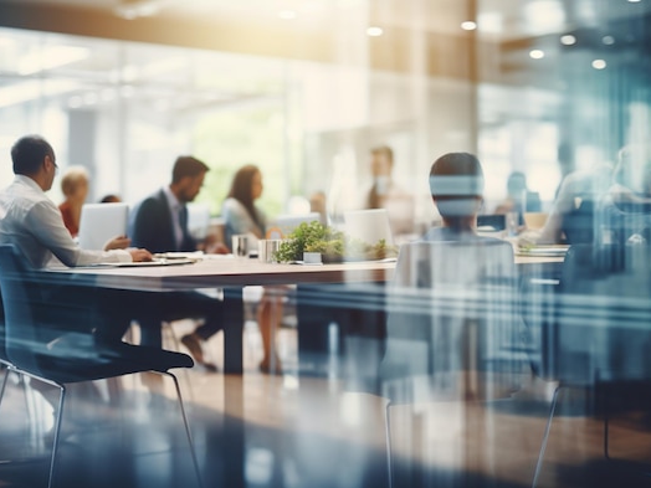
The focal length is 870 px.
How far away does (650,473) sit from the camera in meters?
2.80

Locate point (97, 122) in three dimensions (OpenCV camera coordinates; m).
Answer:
(-2.11, -1.13, 8.02)

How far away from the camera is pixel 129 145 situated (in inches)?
326

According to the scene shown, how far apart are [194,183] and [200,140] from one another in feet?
16.1

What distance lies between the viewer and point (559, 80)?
6836 mm

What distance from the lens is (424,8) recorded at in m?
7.26

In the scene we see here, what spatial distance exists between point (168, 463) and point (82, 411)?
1119mm

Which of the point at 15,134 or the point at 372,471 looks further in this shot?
the point at 15,134

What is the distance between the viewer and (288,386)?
14.5ft

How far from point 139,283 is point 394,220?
3.19m

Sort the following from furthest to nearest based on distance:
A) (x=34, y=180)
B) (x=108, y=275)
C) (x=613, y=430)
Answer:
1. (x=613, y=430)
2. (x=34, y=180)
3. (x=108, y=275)

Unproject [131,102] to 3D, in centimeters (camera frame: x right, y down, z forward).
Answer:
(-187, -136, 831)

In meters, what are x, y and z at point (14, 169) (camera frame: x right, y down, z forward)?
(-1.03, -0.25, 2.87)

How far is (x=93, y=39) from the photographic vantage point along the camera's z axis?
737 centimetres

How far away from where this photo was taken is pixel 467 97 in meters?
7.50

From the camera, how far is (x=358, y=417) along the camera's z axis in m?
3.72

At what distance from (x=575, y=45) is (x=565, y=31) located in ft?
0.70

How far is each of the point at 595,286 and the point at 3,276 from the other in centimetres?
183

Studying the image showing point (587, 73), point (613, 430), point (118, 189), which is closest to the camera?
point (613, 430)

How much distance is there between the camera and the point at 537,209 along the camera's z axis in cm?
475

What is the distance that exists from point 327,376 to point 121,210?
169 centimetres

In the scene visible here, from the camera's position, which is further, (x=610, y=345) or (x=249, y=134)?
(x=249, y=134)
